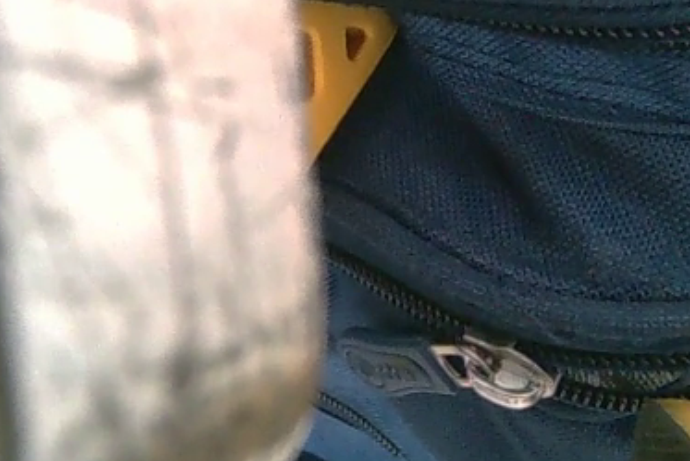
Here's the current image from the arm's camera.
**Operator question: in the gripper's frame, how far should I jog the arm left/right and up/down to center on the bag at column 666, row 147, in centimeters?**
Shift 3.3 centimeters to the right and 3.3 centimeters up.

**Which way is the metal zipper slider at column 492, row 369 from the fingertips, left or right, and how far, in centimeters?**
1.3 centimeters to the right, more or less.

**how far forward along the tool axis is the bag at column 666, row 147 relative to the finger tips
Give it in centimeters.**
1.6 centimeters ahead.

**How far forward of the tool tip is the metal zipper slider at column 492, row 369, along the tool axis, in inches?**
Roughly 0.5 inches.

